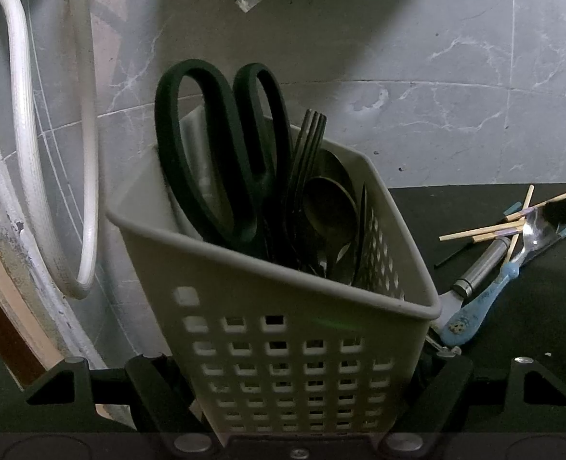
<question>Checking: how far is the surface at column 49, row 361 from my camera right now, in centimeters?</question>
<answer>41.3 cm</answer>
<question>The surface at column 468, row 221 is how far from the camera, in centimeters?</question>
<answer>38.3 cm</answer>
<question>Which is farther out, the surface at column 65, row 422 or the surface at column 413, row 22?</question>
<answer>The surface at column 413, row 22</answer>
